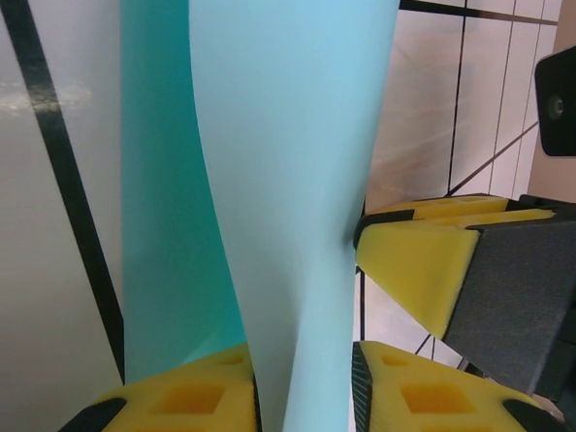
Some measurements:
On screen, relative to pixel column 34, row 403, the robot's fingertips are higher.
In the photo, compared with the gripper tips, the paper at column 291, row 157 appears higher.
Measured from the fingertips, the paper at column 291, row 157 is 4.9 centimetres away.
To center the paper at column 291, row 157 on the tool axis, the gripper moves 0.6 centimetres left and 4.4 centimetres up.
